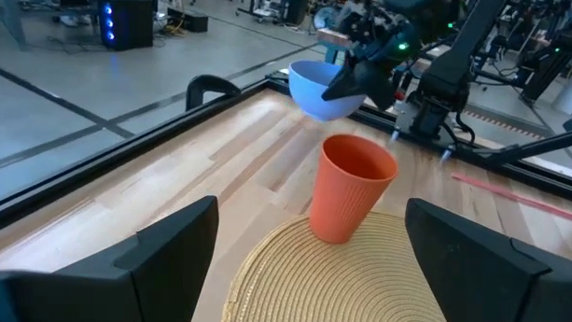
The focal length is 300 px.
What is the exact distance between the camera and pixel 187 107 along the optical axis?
0.626 m

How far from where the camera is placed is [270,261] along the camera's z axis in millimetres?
321

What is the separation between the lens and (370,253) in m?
0.361

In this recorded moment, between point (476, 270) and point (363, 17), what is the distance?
15.23 inches

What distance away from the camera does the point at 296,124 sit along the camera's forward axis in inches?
24.34

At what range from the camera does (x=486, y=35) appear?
21.00 inches

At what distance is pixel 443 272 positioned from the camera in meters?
0.085

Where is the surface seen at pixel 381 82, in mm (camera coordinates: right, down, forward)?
(125, -103, 395)

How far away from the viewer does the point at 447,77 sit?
1.847 ft

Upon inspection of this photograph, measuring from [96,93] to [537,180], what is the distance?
2.736 metres

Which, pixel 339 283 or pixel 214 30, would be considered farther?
pixel 214 30

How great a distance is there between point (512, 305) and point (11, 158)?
7.065 ft

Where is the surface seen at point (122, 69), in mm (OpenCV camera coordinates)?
(-1546, -865, 2861)

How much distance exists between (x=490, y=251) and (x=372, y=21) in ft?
1.268

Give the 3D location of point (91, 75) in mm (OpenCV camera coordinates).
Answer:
(-1689, -746, 2628)

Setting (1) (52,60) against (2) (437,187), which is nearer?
(2) (437,187)

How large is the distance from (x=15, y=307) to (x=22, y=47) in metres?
3.843

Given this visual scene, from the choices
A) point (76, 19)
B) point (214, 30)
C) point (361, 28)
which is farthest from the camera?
point (214, 30)

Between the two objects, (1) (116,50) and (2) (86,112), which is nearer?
(2) (86,112)

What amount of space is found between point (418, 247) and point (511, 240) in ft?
0.095

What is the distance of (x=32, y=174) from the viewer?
1.537 meters

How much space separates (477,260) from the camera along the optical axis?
72 millimetres

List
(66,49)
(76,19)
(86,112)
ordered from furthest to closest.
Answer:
1. (76,19)
2. (66,49)
3. (86,112)
